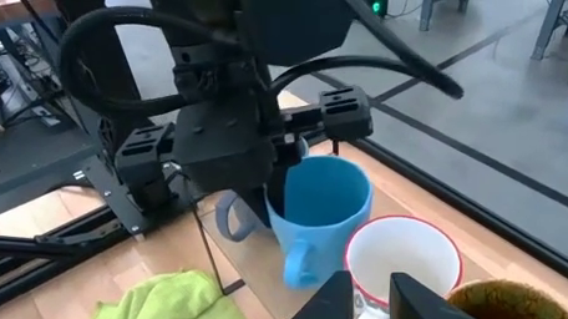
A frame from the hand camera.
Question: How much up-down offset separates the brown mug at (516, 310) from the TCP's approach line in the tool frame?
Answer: To bring the jaws onto the brown mug at (516, 310) vertically in the wrist view, the gripper should travel 9.9 centimeters down.

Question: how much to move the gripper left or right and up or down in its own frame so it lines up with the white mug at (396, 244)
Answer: The sideways and vertical offset from the gripper's axis to the white mug at (396, 244) is 3.3 centimeters to the right and 7.0 centimeters down.

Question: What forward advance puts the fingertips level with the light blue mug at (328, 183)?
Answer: Ignoring sideways offset, the light blue mug at (328, 183) is ahead of the fingertips along the gripper's pointing direction by 26.1 centimeters.

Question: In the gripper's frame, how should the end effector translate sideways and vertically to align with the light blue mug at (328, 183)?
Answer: Aligning the claw with the light blue mug at (328, 183) in gripper coordinates takes 2.0 centimeters to the left and 4.5 centimeters down.

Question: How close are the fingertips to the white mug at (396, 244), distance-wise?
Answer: The straight-line distance between the gripper tips and the white mug at (396, 244) is 19.9 centimeters.

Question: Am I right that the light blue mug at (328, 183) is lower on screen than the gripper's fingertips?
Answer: No.

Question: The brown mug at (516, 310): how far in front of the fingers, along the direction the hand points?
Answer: Along the gripper's pointing direction, the brown mug at (516, 310) lies ahead of the fingertips by 13.8 centimeters.

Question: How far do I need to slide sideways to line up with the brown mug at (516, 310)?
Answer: Centering the tool tip on the brown mug at (516, 310) calls for a sideways translation of 11.0 centimeters to the right.

